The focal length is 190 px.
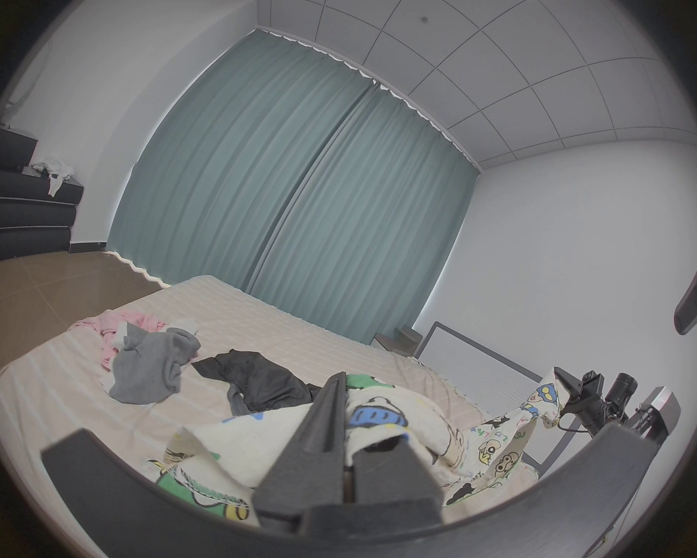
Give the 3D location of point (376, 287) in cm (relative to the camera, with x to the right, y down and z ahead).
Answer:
(28.0, 8.2, 188.7)

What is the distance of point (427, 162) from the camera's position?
1815 millimetres

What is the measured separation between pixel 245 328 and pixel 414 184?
1.96 m

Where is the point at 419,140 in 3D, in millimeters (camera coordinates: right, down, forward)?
(782, -1522, 1748)

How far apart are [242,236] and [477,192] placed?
104.76 inches

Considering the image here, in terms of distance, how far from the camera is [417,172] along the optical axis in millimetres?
1802

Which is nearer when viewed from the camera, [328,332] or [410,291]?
[328,332]

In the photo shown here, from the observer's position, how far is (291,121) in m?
1.37

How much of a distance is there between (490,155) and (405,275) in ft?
6.06

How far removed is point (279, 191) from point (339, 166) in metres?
0.58

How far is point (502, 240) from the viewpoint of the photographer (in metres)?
1.47

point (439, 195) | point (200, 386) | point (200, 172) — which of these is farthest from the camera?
point (439, 195)

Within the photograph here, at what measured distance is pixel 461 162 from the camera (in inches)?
76.37

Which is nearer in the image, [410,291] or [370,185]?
[370,185]

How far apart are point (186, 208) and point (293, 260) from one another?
42.41 inches

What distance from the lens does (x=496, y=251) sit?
1.50 m

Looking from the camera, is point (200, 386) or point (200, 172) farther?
point (200, 172)

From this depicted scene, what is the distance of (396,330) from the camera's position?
81.80 inches

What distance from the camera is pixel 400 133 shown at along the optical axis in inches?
66.02

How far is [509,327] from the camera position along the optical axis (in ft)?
3.71

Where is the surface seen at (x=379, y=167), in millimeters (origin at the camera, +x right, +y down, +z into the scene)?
(304, -1085, 1684)

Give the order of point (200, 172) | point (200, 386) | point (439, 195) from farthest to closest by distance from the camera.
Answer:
point (439, 195) > point (200, 172) > point (200, 386)

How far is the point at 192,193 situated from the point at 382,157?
1.79 m
